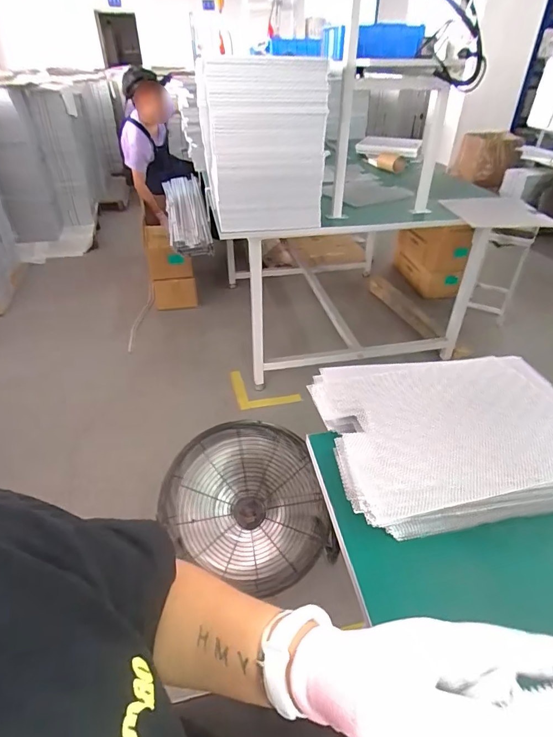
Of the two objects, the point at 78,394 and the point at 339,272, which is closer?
the point at 78,394

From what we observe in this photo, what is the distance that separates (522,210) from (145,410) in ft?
5.745

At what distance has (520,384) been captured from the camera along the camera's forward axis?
0.642m

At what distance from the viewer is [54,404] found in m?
1.992

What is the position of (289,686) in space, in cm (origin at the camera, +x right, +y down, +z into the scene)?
(0.8, 20.7, 26.8)

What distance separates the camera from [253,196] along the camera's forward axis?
134.7 cm

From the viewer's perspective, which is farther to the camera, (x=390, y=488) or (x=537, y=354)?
(x=537, y=354)

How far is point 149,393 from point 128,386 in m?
0.113

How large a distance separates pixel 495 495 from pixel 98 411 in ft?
6.158

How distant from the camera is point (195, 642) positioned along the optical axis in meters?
0.330

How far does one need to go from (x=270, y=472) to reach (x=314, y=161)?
0.954 metres

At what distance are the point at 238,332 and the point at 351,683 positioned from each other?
1.809 m

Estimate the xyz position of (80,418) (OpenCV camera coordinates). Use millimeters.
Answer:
(-933, 240, 1990)

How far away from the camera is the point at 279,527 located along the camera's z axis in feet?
3.480

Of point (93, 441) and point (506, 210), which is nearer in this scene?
point (506, 210)

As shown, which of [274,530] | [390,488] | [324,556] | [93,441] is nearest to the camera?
[390,488]

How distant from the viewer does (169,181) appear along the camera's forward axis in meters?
2.635

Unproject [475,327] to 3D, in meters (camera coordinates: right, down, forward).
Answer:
(1.048, -0.212, 2.229)

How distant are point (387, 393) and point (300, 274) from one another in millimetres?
2105

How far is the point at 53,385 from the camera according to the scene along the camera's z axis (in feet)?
6.665

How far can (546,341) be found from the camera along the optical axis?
2.205 m

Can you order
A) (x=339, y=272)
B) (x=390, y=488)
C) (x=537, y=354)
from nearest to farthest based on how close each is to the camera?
1. (x=390, y=488)
2. (x=537, y=354)
3. (x=339, y=272)

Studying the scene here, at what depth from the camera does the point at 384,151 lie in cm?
215.2
